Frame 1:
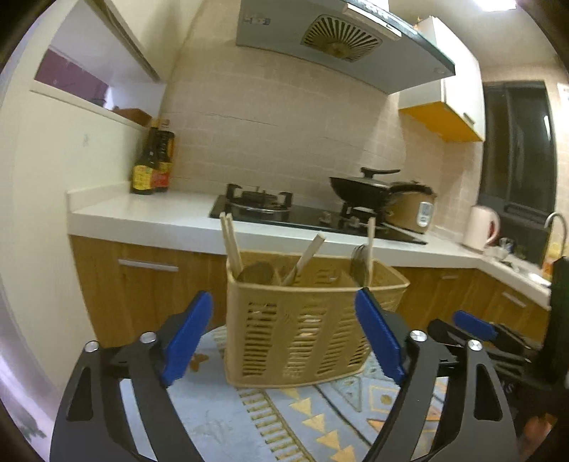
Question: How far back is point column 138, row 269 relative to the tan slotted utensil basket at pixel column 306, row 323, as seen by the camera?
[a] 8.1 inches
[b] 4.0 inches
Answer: [a] 8.1 inches

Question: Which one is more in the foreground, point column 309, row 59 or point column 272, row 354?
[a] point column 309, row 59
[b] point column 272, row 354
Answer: [b] point column 272, row 354

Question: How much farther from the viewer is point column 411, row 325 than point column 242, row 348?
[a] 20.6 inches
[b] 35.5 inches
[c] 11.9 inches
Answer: [a] 20.6 inches

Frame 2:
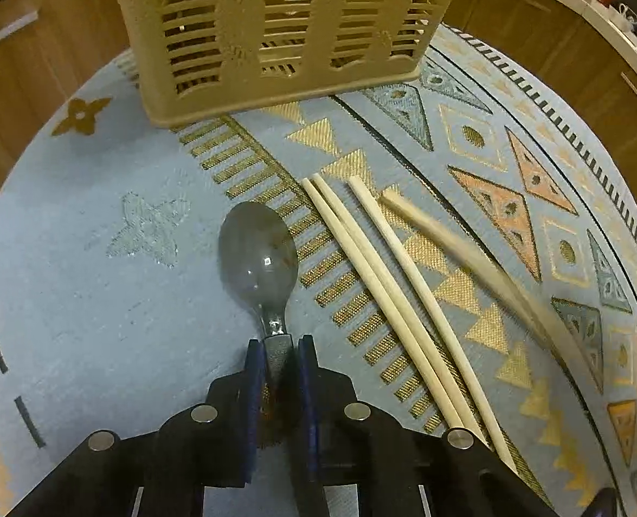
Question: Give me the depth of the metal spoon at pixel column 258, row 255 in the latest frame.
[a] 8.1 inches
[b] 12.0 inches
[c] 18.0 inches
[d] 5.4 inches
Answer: [d] 5.4 inches

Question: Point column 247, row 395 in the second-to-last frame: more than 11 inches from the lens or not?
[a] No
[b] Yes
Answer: [a] No

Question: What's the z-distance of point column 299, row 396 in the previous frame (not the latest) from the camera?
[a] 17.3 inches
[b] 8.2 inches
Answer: [b] 8.2 inches

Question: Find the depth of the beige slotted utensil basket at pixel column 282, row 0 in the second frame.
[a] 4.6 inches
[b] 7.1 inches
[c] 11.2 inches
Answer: [a] 4.6 inches

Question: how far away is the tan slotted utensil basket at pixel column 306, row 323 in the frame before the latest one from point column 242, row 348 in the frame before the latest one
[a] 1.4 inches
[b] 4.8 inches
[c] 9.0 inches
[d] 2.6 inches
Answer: [d] 2.6 inches

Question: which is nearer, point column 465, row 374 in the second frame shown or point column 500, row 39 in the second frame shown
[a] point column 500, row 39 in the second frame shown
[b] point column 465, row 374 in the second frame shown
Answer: [b] point column 465, row 374 in the second frame shown

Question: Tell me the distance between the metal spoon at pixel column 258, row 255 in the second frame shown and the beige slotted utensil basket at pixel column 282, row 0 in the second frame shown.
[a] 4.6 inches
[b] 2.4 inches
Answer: [a] 4.6 inches

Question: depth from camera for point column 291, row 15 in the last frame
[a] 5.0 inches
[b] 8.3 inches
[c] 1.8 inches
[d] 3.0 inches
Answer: [a] 5.0 inches

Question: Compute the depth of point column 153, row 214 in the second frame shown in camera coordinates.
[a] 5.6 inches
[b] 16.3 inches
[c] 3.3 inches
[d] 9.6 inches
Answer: [a] 5.6 inches

